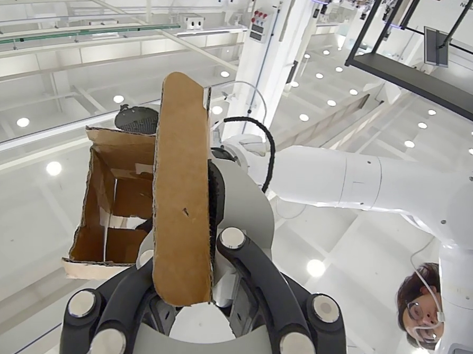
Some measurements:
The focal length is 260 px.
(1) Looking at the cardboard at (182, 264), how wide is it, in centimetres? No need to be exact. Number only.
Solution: 2
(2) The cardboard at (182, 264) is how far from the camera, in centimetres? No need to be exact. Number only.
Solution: 8
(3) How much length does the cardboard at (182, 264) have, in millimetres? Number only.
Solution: 85
